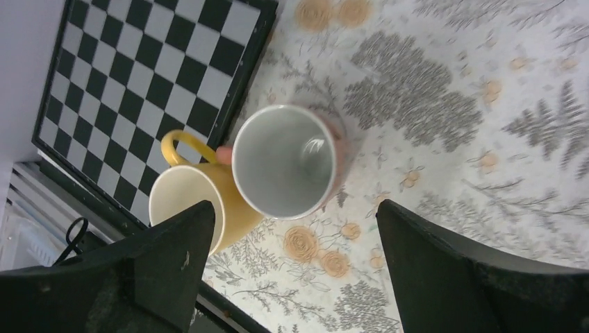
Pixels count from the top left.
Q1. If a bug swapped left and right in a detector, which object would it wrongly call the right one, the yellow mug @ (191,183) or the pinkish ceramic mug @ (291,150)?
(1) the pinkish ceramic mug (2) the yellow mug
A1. 2

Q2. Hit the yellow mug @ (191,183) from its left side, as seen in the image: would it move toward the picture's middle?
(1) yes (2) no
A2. 1

